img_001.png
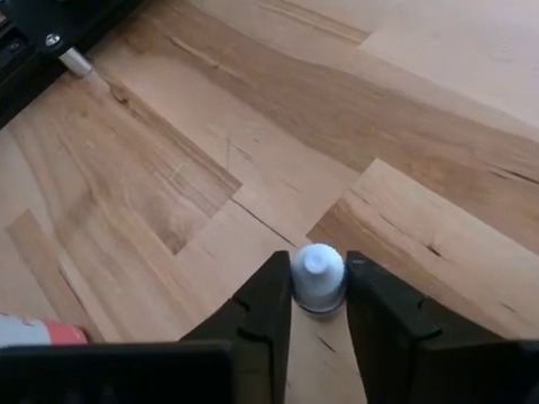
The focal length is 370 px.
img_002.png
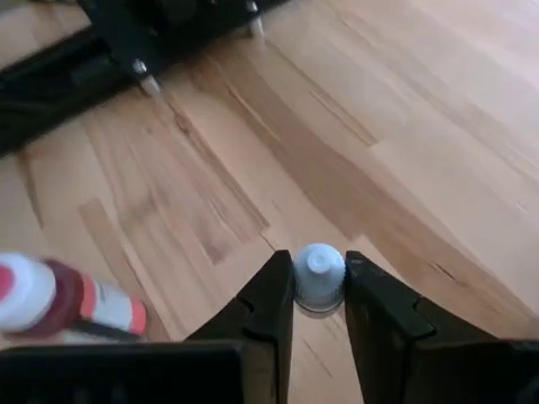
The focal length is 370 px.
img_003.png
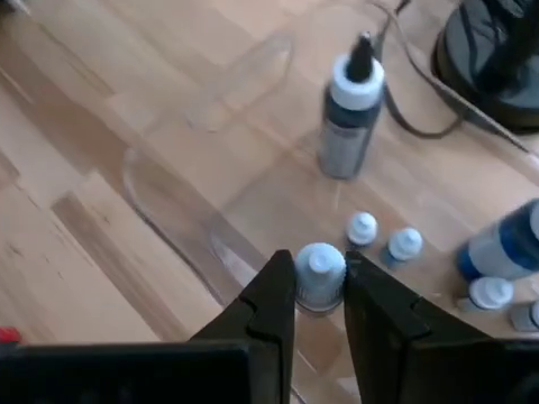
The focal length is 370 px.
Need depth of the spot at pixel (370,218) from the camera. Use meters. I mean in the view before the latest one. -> 0.232
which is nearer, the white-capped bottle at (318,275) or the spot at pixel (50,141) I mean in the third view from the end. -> white-capped bottle at (318,275)
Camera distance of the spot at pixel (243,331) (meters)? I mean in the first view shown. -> 0.061
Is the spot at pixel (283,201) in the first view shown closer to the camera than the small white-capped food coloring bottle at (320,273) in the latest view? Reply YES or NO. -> NO
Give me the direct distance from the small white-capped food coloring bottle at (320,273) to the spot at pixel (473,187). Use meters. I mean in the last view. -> 0.226
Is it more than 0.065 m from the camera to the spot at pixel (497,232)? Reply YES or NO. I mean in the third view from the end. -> YES
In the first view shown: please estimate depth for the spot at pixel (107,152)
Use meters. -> 0.204
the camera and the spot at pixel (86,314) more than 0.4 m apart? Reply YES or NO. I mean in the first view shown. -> NO
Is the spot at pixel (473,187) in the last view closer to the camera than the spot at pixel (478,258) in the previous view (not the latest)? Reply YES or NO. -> NO
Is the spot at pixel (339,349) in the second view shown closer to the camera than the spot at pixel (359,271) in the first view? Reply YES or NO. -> NO
